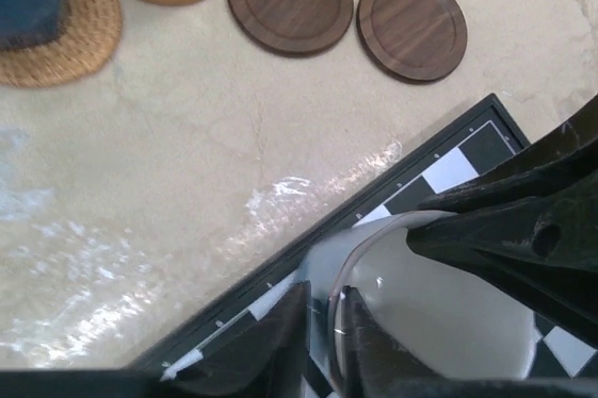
the black-and-white chessboard seen at 469,154 lateral displacement (centimeters; count right as positive) ... 9.5
distance, fingertips to the white-lined pale blue cup seen at 448,325 (centimeters) ... 6.3
axial distance tip to the black-and-white chessboard seen at 469,154 (centimeters) ... 15.2
